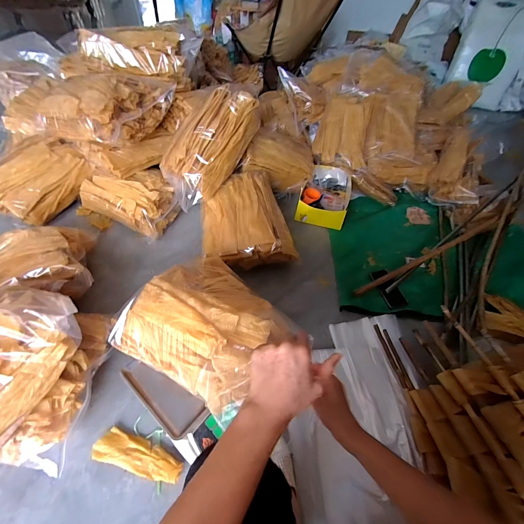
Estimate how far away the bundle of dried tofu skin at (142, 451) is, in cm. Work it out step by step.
Edges: (97, 440), (181, 472)
Real size ~ 22.7 cm
Apparent size = sqrt((181 - 97)**2 + (472 - 440)**2) = 90 px
Focal length ~ 270 px
Depth = focal length * real size / apparent size = 270 * 22.7 / 90 = 68.1 cm
